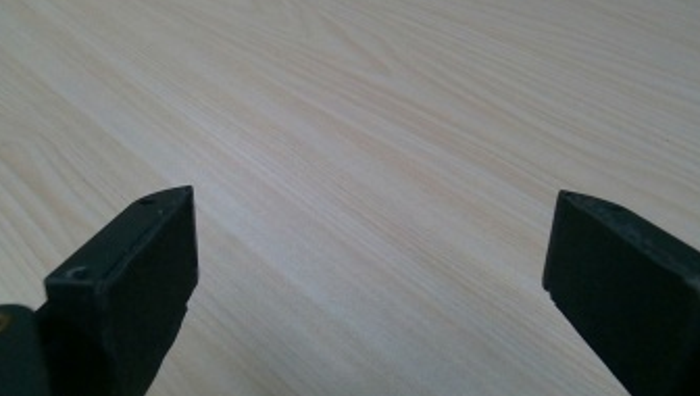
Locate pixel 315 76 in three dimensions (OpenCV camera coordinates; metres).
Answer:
(-0.019, -0.066, 0.243)

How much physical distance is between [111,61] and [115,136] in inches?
2.30

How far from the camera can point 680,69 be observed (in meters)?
0.294

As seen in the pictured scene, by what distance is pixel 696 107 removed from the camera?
26.9 cm

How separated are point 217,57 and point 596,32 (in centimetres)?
25.4

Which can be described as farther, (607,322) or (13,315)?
(607,322)

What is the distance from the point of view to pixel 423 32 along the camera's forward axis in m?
0.284

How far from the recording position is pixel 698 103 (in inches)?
10.68

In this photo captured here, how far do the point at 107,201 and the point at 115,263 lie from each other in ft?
0.419

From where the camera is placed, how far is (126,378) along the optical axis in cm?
6.9

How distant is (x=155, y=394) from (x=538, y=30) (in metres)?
0.303

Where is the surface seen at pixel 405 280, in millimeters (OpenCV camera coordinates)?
(20, 31, 172)

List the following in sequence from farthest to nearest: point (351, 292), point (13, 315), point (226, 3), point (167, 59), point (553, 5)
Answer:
point (553, 5) > point (226, 3) > point (167, 59) > point (351, 292) > point (13, 315)

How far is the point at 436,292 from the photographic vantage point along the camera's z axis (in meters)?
0.170

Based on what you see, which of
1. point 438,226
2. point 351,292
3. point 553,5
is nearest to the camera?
point 351,292

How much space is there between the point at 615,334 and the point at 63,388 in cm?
9.0

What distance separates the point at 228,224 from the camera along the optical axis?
7.02 inches

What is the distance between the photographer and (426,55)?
0.878ft

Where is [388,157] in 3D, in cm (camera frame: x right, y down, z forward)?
(1.8, -1.9, 21.1)

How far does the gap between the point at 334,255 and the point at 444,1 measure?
0.224 m

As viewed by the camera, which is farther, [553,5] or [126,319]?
[553,5]

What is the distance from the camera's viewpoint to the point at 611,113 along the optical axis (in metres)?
0.254

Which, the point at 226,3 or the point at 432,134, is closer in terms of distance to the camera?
the point at 432,134
